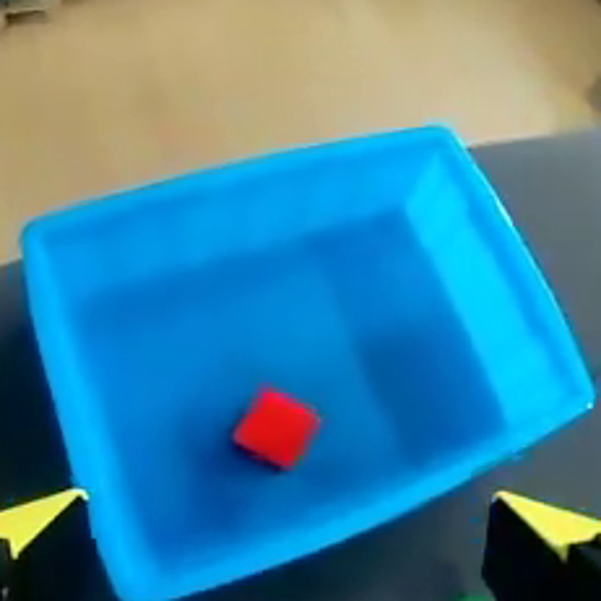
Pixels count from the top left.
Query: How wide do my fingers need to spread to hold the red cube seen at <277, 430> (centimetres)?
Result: ~2.9 cm
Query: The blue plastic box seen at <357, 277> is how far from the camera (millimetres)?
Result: ~313 mm
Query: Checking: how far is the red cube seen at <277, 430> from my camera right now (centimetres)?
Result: ~23.9 cm
